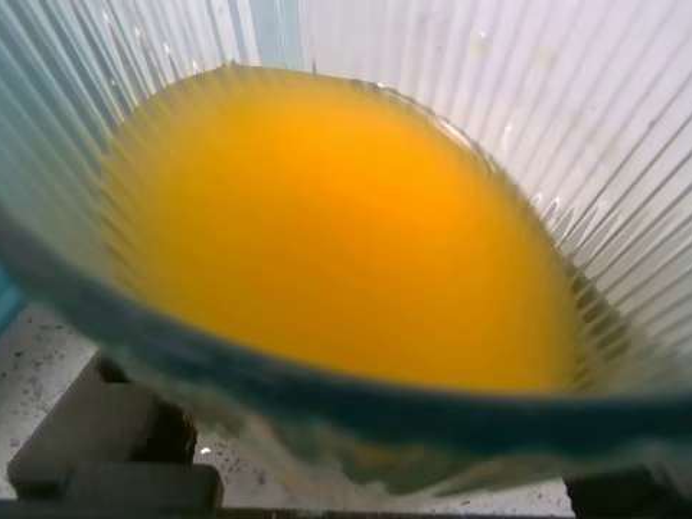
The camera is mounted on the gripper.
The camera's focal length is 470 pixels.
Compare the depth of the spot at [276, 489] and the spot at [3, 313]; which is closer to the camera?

spot at [3, 313]

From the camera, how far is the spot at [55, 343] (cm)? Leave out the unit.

18.5

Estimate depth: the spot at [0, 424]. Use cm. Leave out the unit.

16.3

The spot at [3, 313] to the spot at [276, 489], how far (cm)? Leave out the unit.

12.7

